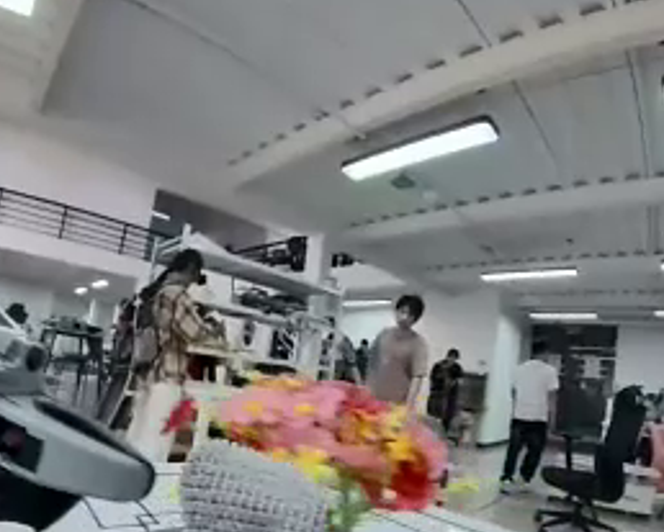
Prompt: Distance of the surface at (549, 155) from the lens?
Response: About 368.1 centimeters

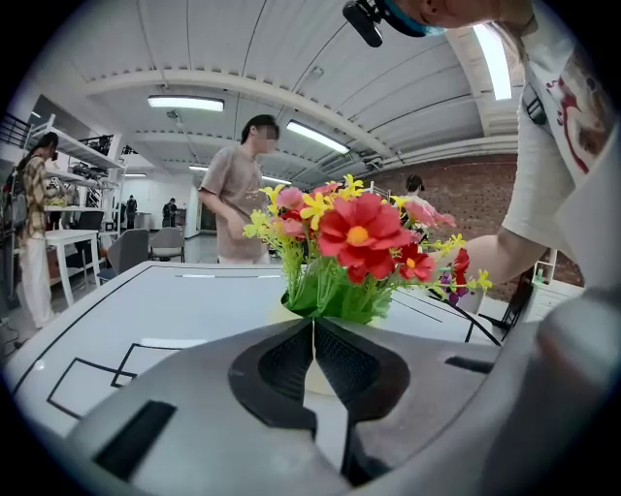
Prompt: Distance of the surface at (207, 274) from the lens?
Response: About 36.6 centimeters

